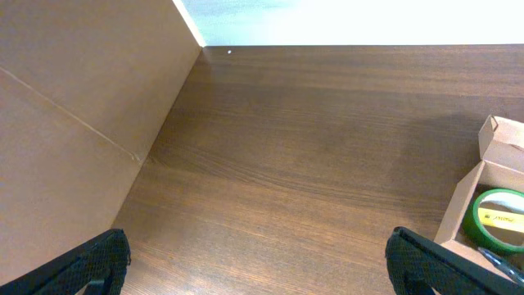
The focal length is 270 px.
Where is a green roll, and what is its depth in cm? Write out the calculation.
Pixel: (504, 197)
Edge pixels: (493, 189), (493, 251)
Size in pixels = 251 − 189 = 62 px
Physical size ≈ 9.1 cm
Distance = focal length × physical size / size in pixels = 270 × 9.1 / 62 = 39.6 cm
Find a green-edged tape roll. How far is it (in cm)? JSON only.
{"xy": [477, 233], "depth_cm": 39.6}
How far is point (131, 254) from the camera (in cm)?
58.1
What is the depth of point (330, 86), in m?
0.649
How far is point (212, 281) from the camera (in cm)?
50.6
